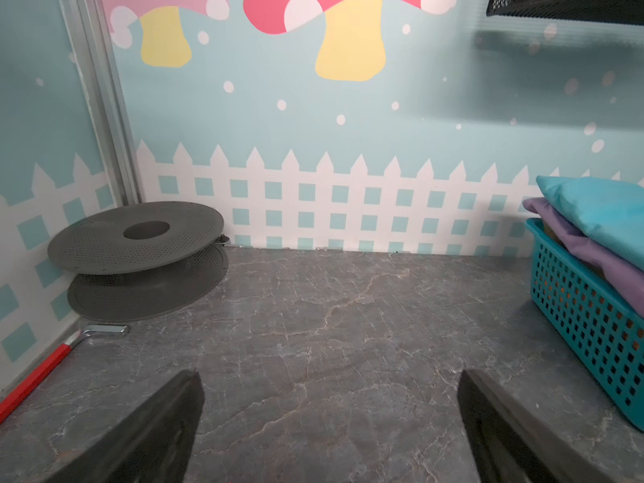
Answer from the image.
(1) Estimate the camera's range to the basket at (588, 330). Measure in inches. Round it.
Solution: 11 in
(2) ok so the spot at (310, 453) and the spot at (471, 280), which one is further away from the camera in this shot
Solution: the spot at (471, 280)
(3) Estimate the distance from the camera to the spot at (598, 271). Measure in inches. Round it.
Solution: 11 in
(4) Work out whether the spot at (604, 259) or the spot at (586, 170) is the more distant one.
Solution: the spot at (586, 170)
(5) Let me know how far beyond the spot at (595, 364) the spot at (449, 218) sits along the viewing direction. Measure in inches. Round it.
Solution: 9 in
